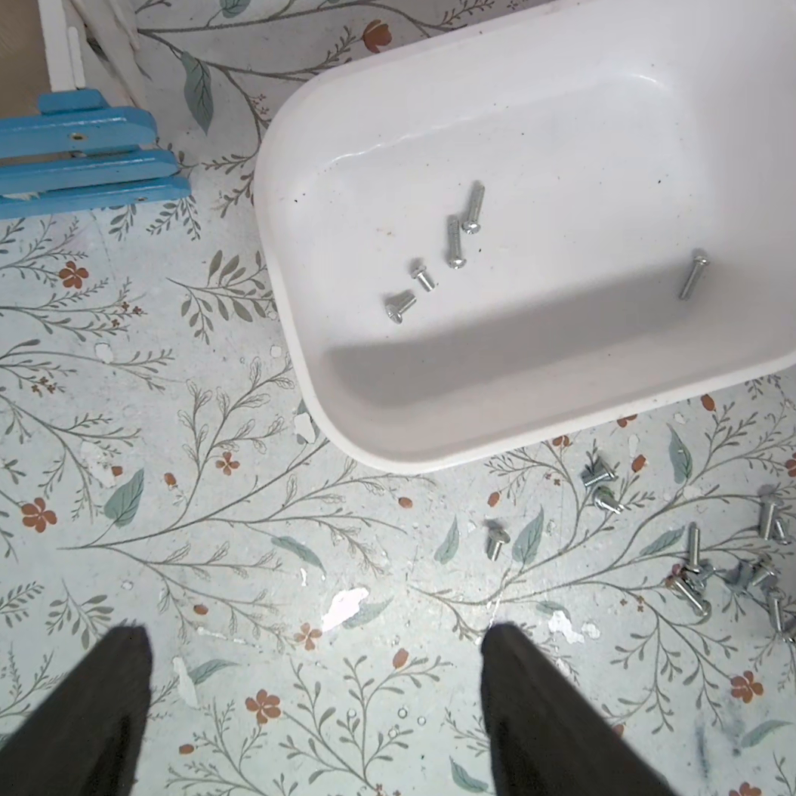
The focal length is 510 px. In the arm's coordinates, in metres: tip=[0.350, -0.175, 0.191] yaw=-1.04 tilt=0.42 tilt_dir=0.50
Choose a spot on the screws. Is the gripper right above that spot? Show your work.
Screws: at (455, 242)
Going straight down, the gripper lands at: (323, 445)
Offset right in the image: about 0.070 m
Offset up in the image: about 0.103 m
Image right, in the arm's axes = (cos(yaw), sin(yaw)) = (cos(-1.04), sin(-1.04)) = (0.506, -0.862)
Image up, in the arm's axes = (-sin(yaw), cos(yaw)) = (0.862, 0.506)
Move = offset right * image right + offset up * image up = 0.070 * (0.506, -0.862) + 0.103 * (0.862, 0.506) = (0.124, -0.008) m
New position = tip + move = (0.350, -0.175) + (0.124, -0.008) = (0.474, -0.183) m
Distance to move = sqrt(0.124^2 + (-0.008)^2) = 0.124 m
Lined up (within 0.02 m)? 0.124 >= 0.02, so no
